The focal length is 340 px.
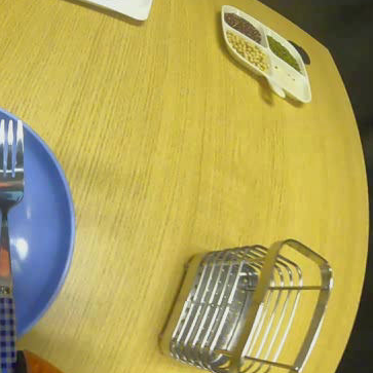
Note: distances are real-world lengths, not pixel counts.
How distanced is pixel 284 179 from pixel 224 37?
221 millimetres

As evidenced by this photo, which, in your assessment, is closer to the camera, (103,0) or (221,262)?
(221,262)

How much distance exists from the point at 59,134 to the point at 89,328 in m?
0.178

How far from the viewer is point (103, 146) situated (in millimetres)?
278

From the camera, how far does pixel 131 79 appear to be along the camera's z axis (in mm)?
325

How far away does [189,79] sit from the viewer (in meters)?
0.369

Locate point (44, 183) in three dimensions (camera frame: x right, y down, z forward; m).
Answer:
(-0.097, -0.003, 0.217)

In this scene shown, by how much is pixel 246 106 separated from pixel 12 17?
0.935 feet

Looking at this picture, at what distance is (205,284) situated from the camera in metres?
0.246

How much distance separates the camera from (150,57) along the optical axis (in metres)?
0.353

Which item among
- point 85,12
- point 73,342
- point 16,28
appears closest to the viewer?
point 73,342

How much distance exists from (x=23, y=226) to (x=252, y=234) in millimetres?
220

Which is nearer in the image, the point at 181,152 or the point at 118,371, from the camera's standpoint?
the point at 118,371

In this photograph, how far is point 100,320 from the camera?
22.6 centimetres

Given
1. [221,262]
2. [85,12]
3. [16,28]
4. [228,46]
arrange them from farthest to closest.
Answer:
[228,46] > [85,12] > [16,28] > [221,262]

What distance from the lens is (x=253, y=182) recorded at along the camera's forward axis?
1.186ft

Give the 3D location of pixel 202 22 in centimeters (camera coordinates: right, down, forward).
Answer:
(5.7, -26.4, 44.3)

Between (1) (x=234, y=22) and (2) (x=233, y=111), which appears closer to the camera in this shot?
(2) (x=233, y=111)

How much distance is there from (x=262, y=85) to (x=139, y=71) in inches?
7.73

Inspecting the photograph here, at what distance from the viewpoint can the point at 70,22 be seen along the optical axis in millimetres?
318

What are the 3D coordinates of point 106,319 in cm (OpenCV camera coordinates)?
(-5.3, 11.2, 22.9)

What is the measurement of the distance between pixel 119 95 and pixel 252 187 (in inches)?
6.63

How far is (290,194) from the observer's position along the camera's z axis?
0.392 meters
